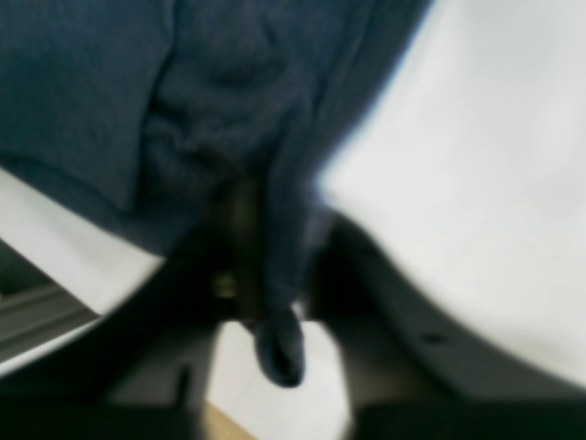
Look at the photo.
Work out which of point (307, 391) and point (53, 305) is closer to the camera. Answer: Point (307, 391).
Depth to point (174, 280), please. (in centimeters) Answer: Roughly 7.1 cm.
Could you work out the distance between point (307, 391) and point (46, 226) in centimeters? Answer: Roughly 16.6 cm.
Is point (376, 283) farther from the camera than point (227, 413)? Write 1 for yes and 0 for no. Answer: 0
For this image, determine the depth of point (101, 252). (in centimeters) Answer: Roughly 16.8 cm.
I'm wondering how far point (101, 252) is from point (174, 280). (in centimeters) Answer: Roughly 12.2 cm.
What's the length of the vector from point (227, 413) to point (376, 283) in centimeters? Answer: Roughly 12.1 cm.
